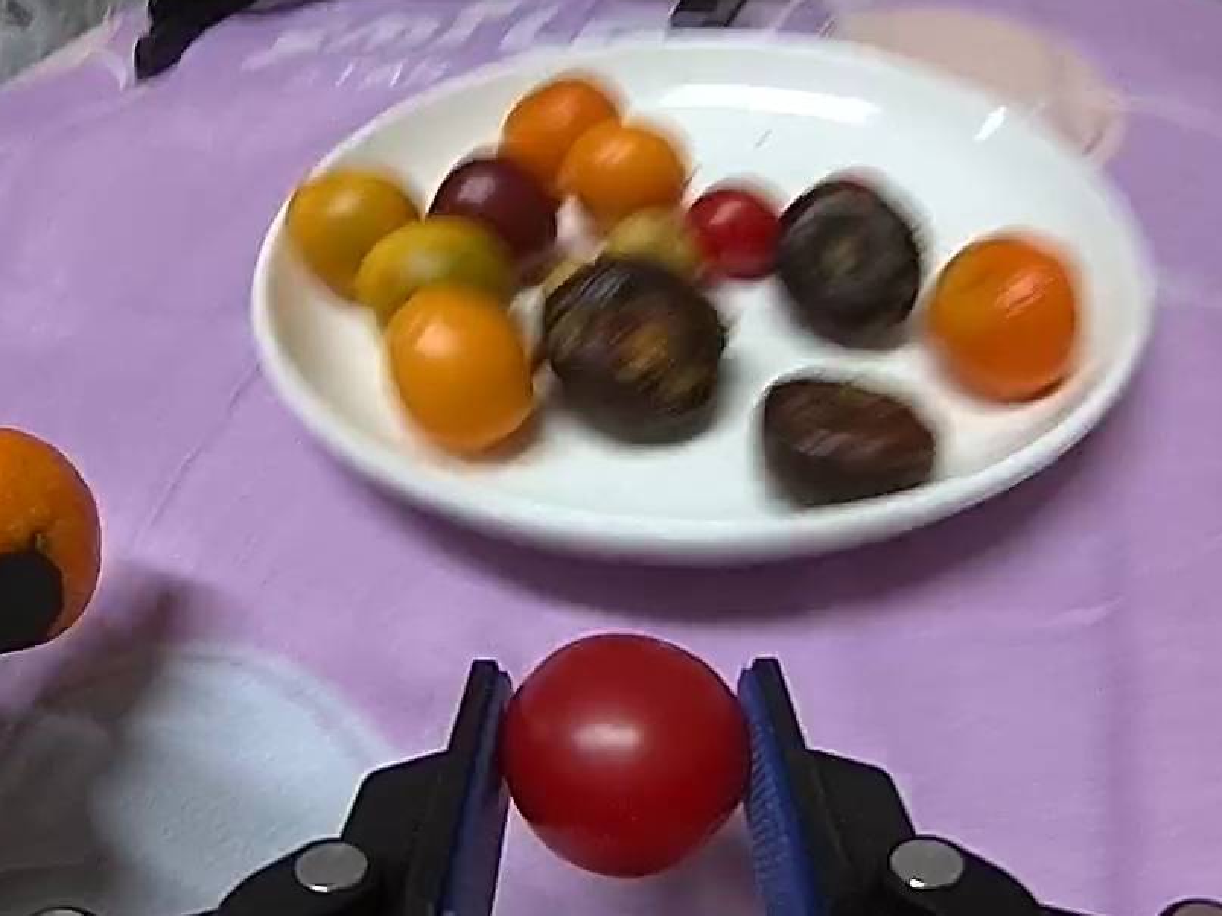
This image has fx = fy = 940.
<question>Suppose the robot is aiming for the dark brown round fruit near (851, 257) but is positioned above the tomato near (623, 738) by mistake. To fix this, should it move left or right?</question>
<answer>right</answer>
<question>Sweeping a sheet leftward across the whole view, which ends up covered last: the dark brown round fruit near (851, 257) or the tomato near (623, 738)?</question>
<answer>the tomato</answer>
<question>If you ran a tape measure from the lens to each object, which of the dark brown round fruit near (851, 257) or the tomato near (623, 738) would give the larger reading?</question>
<answer>the dark brown round fruit</answer>
